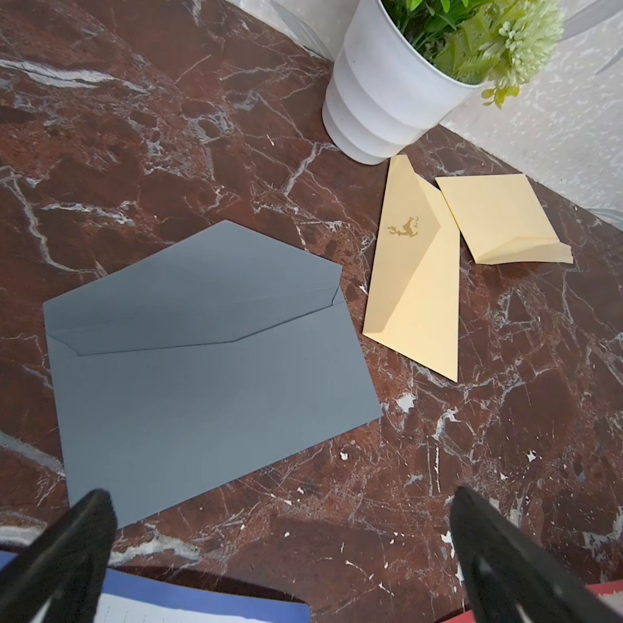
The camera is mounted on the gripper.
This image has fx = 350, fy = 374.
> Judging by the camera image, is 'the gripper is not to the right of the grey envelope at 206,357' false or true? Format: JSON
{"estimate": "false"}
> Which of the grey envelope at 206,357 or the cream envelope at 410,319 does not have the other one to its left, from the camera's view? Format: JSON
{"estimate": "the grey envelope"}
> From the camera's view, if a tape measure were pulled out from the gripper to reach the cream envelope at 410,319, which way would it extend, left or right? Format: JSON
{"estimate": "right"}
